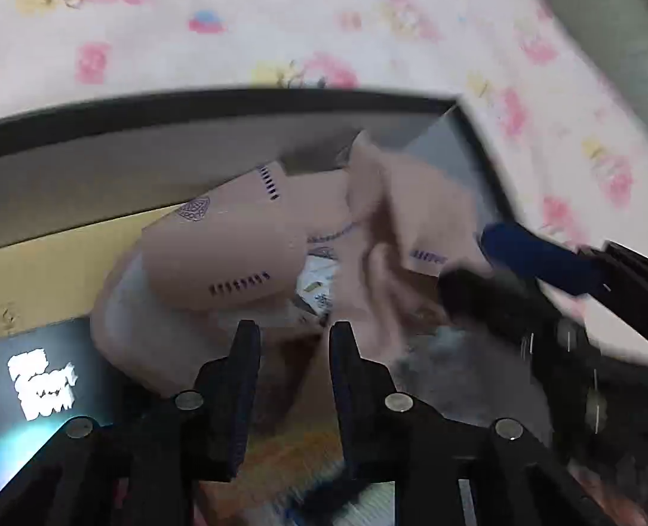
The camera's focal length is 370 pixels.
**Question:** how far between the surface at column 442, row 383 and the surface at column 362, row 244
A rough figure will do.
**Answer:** 10 centimeters

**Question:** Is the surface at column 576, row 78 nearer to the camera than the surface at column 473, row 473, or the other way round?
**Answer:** the surface at column 473, row 473

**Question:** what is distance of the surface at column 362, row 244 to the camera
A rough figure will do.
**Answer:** 18 centimeters

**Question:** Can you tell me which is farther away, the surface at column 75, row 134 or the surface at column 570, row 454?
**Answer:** the surface at column 75, row 134

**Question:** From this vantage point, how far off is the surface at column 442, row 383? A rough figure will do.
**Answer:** 21 centimeters

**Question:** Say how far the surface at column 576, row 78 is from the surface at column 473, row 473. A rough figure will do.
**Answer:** 59 centimeters

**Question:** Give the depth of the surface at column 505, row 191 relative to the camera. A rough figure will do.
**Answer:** 20 centimeters

